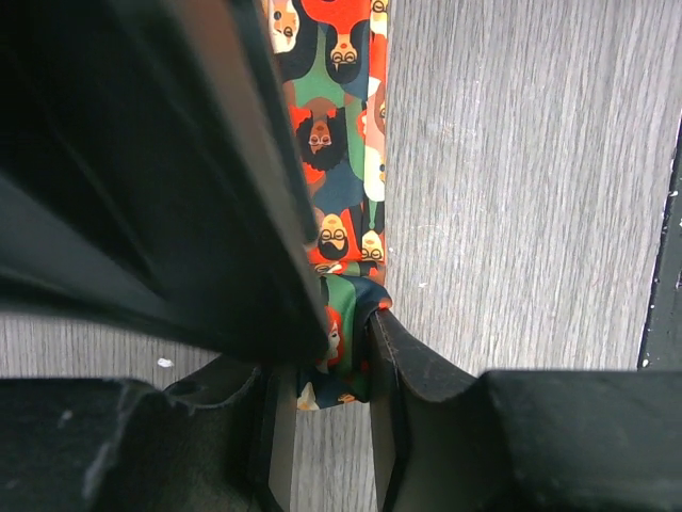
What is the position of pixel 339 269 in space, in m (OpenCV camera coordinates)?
(-0.001, 0.004, 0.142)

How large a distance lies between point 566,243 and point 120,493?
0.168m

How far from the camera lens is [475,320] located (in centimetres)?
16.3

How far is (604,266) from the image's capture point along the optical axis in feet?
0.536

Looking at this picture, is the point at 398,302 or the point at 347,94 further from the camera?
the point at 398,302

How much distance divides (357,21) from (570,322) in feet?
0.450

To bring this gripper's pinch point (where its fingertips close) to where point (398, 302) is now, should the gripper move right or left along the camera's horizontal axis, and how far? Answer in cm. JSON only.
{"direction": "right", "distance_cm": 2.5}

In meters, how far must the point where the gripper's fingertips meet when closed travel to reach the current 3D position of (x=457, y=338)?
0.052

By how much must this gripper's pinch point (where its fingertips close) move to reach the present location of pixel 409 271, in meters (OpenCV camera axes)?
(0.029, -0.013, 0.010)

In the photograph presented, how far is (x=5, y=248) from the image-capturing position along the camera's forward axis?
5.1cm

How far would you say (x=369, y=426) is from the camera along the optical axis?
0.166 metres

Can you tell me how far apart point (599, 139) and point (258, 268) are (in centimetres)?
15.3

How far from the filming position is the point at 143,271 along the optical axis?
6.1 centimetres

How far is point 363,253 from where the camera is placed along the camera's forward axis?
0.149 meters

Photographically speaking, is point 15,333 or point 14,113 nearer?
point 14,113

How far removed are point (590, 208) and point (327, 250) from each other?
103 mm

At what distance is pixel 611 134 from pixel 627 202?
27 mm

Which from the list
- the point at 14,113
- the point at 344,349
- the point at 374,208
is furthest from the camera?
the point at 374,208

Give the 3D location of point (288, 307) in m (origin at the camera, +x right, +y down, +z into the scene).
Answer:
(-0.009, 0.008, 0.070)

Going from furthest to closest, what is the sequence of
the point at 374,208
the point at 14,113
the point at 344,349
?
the point at 374,208 > the point at 344,349 > the point at 14,113

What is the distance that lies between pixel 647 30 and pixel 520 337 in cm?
12.3

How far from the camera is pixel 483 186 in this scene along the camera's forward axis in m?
0.157

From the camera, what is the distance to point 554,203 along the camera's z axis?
0.159 m

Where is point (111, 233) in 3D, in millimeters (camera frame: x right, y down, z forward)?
(-30, -3, 55)

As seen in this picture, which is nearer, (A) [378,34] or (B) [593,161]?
(A) [378,34]

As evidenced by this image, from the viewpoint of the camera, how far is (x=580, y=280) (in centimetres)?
16.3

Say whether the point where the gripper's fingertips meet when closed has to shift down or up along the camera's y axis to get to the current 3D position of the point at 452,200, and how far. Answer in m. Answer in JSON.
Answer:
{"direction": "up", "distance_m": 0.040}
